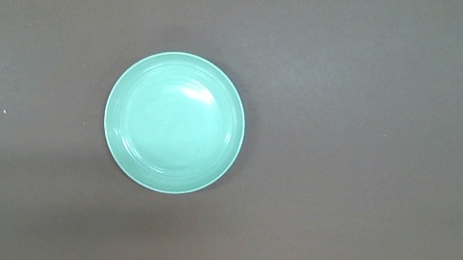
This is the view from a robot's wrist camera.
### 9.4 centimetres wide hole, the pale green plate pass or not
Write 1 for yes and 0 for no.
0

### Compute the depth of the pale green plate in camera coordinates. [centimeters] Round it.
55 centimetres

